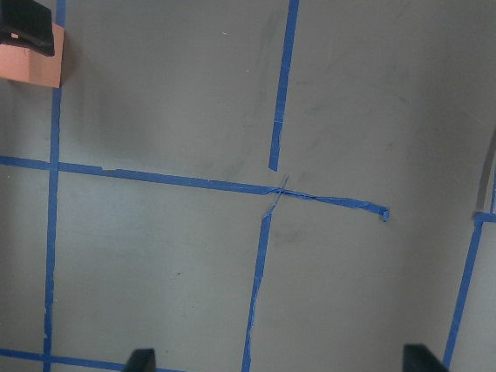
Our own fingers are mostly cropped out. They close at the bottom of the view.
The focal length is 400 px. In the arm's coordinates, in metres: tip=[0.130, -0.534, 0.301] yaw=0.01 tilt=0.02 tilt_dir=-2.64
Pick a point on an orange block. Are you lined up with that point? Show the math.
Orange block: at (5, 61)
Going straight down, the gripper lands at: (264, 230)
Error right in the image ≈ -0.241 m
Error up in the image ≈ 0.176 m
Image right, in the arm's axes = (cos(yaw), sin(yaw)) = (cos(0.01), sin(0.01)) = (1.000, 0.010)
Image up, in the arm's axes = (-sin(yaw), cos(yaw)) = (-0.010, 1.000)
Move = error right × image right + error up × image up = -0.241 × (1.000, 0.010) + 0.176 × (-0.010, 1.000) = (-0.243, 0.174) m
Target = tip + move = (0.130, -0.534) + (-0.243, 0.174) = (-0.113, -0.360) m
Distance to move = √((-0.243)² + 0.174²) = 0.299 m
Lined up (within 0.02 m)? 0.299 ≥ 0.02, so no
